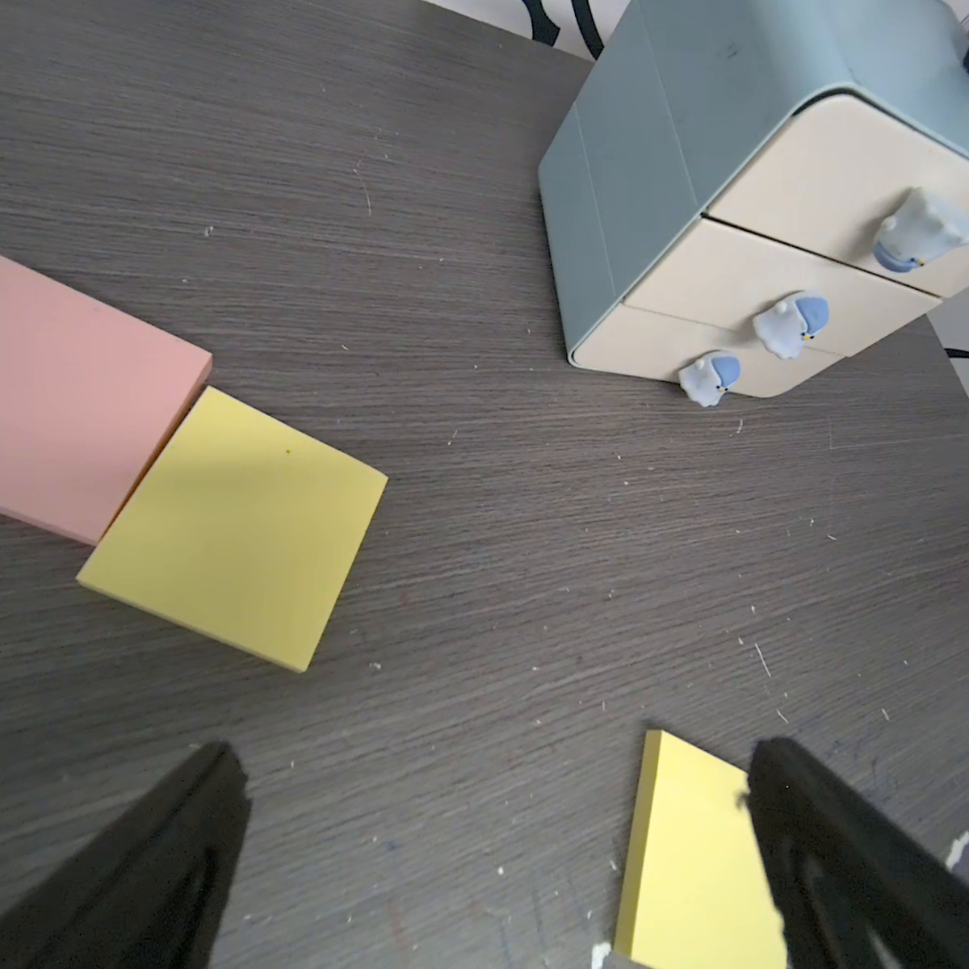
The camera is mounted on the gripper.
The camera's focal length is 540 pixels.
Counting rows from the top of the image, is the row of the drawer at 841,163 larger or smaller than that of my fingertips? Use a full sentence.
The row number is smaller for the drawer at 841,163.
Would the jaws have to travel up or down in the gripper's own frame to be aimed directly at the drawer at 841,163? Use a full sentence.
To aim directly at the drawer at 841,163, the end effector must shift, in its own frame, up.
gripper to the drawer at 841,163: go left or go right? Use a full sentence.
In this image, the drawer at 841,163 sits on the gripper's right.
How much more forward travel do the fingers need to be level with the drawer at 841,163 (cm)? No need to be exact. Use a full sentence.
The approach depth from the fingertips to the drawer at 841,163 is about 17 centimetres.
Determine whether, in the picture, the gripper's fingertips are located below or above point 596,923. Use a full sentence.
In the picture, the gripper's fingertips are above point 596,923.
